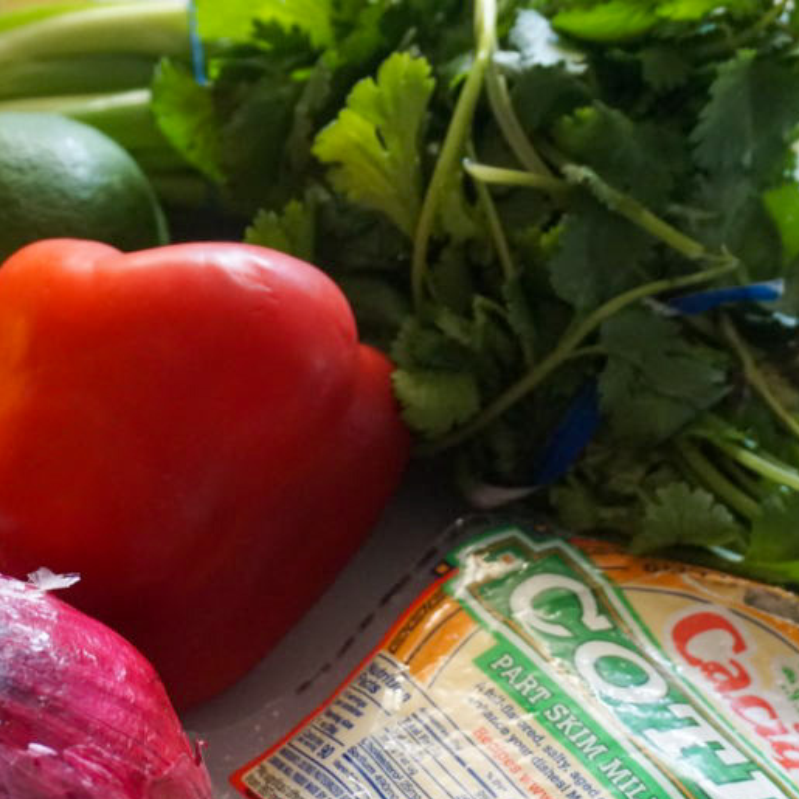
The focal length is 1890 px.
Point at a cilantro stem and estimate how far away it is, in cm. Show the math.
Pixel: (565, 354)
Edges: (421, 450), (733, 262)
Size in the image = √((733 − 421)² + (450 − 262)²) = 364 px
True size ≈ 7.1 cm
Depth = focal length × true size / size in the image = 1890 × 7.1 / 364 = 36.9 cm
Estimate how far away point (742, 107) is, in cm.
36.0
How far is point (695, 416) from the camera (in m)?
0.375
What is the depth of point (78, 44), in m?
0.454
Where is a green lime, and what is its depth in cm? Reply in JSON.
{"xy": [13, 213], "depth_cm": 38.5}
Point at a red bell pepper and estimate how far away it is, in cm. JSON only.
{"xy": [177, 444], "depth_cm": 33.4}
